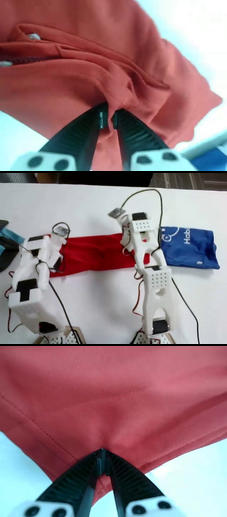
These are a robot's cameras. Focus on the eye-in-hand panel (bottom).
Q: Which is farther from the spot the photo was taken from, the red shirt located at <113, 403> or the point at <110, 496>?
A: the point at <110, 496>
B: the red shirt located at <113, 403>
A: A
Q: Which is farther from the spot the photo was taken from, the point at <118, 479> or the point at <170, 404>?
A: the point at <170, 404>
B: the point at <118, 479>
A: A
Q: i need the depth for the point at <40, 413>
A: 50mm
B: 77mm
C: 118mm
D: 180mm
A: C
